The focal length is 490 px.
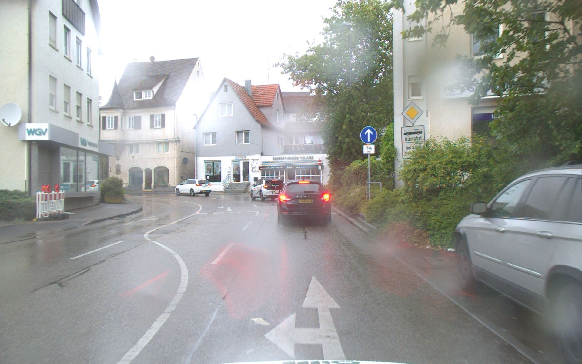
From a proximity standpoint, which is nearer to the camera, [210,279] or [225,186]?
[210,279]

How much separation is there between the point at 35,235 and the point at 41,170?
2972mm

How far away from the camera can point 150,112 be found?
183 ft

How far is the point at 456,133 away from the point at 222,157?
3953cm

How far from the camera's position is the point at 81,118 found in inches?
1059

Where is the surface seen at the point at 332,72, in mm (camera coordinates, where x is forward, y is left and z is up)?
(31236, -2357, 6461)

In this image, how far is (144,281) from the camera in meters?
7.69

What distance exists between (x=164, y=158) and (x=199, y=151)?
15.5ft

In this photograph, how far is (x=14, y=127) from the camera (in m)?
20.2

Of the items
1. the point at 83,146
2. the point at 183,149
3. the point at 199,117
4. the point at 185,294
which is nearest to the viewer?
the point at 185,294

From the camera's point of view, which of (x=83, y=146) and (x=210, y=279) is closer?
(x=210, y=279)

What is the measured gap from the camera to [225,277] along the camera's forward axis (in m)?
7.81

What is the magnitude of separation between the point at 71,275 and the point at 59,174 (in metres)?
15.6

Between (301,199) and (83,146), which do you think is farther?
(83,146)

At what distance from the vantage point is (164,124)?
55112 mm

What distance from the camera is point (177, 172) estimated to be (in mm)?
54559

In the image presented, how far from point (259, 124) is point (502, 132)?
43.4m

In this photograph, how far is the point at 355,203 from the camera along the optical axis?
59.2ft

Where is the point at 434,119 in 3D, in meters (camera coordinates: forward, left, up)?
(15.44, -4.38, 1.78)

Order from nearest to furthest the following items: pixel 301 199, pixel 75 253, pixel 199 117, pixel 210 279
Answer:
pixel 210 279, pixel 75 253, pixel 301 199, pixel 199 117

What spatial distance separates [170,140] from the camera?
180ft

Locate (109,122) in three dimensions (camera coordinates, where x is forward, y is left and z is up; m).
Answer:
(56.60, 21.53, 6.22)

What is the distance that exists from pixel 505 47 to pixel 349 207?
11.5 meters
